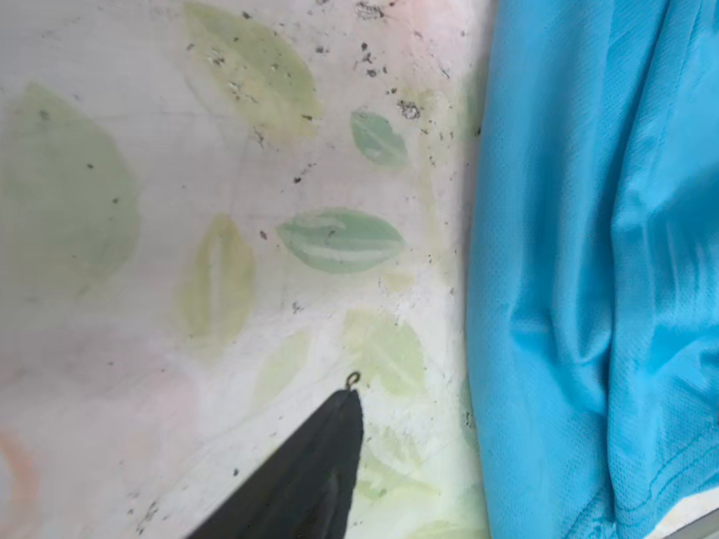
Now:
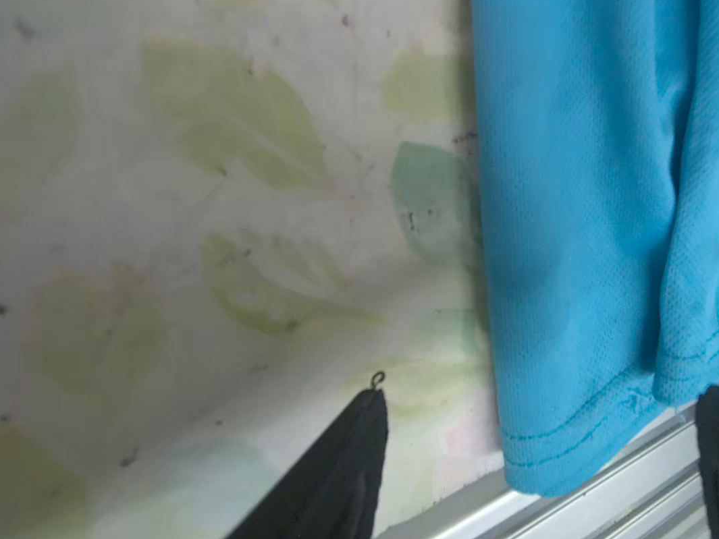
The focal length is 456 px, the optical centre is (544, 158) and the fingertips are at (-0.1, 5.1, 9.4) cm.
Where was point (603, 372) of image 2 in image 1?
[571, 512]
